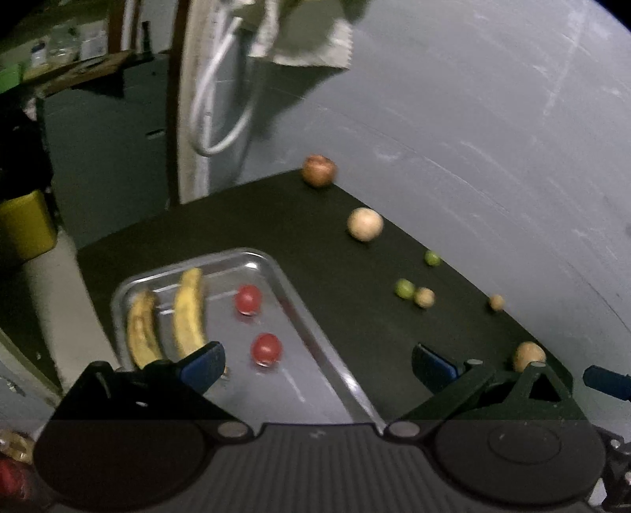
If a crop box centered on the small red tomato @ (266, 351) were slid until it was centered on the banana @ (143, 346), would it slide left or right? left
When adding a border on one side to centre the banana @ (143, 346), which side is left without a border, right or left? right
